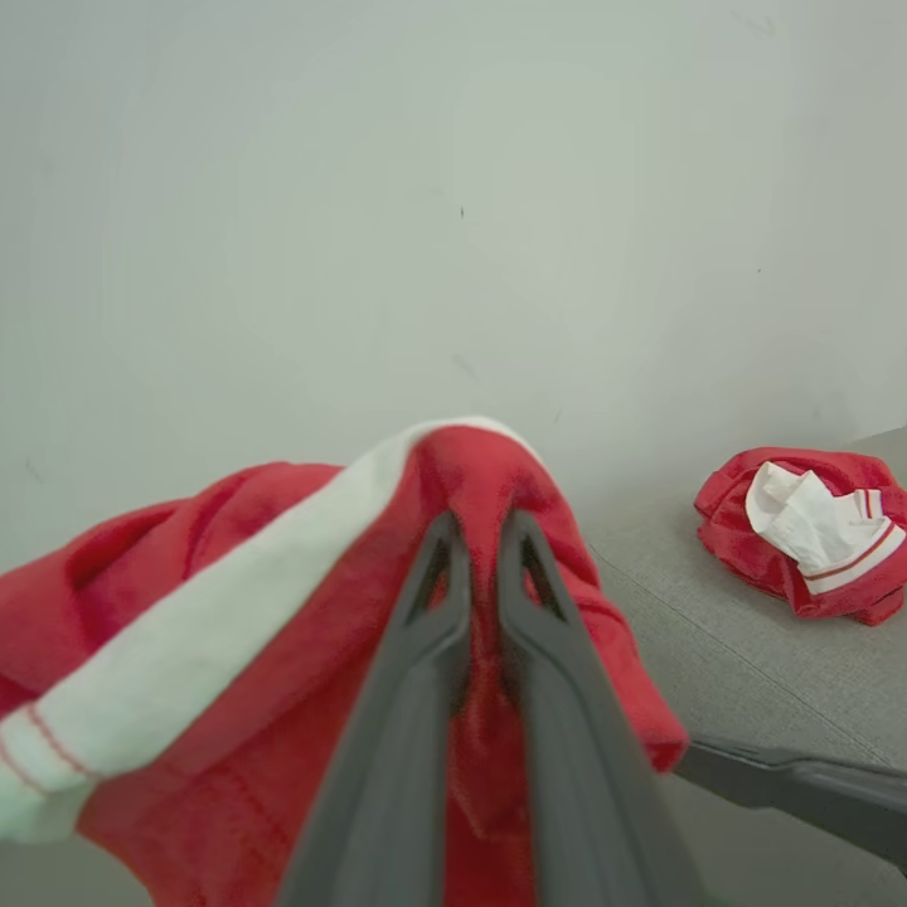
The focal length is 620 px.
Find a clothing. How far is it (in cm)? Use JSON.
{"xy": [818, 530], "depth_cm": 46.9}
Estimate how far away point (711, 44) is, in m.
0.724
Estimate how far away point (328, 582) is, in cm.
10.1
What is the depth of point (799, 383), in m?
1.169
